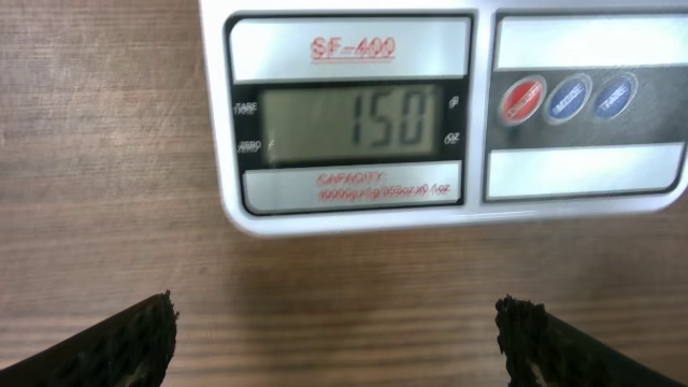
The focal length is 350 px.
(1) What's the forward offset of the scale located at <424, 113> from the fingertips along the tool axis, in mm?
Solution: Approximately 31 mm
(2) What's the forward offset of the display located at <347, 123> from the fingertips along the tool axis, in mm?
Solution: Approximately 28 mm
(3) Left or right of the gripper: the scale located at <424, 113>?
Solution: Right
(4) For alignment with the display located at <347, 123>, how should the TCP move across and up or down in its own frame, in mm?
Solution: Right by 2 mm, up by 47 mm
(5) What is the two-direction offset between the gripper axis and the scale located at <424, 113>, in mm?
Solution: Right by 24 mm, up by 49 mm
